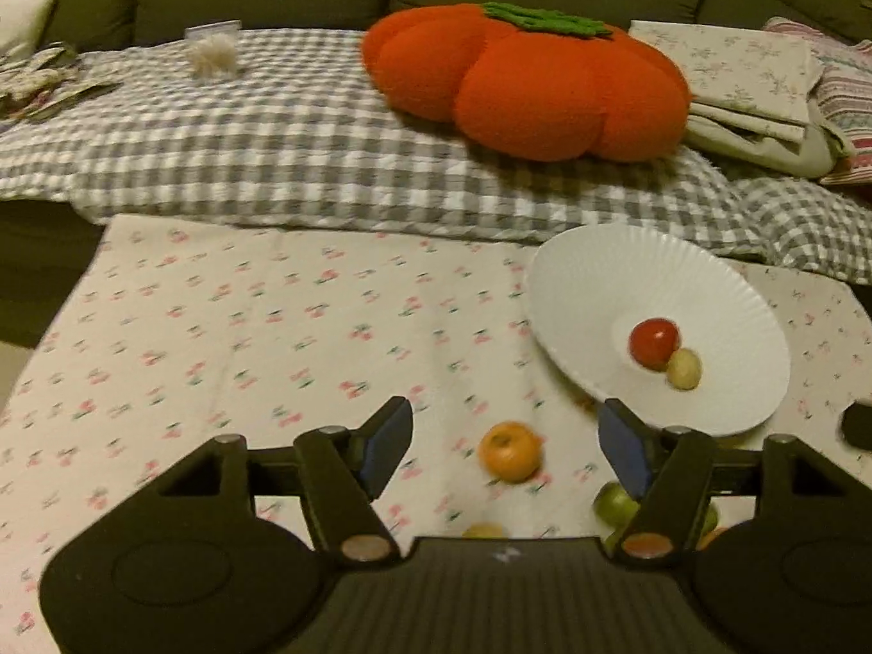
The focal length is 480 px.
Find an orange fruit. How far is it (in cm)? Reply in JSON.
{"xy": [510, 450], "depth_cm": 25.3}
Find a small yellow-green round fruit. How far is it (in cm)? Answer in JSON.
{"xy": [685, 363], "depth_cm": 31.8}
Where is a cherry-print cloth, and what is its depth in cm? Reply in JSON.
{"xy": [193, 331], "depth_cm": 29.3}
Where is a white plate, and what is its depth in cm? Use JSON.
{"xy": [595, 282], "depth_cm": 38.1}
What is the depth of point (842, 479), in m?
0.07
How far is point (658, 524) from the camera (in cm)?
6.6
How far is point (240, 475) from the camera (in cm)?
7.3
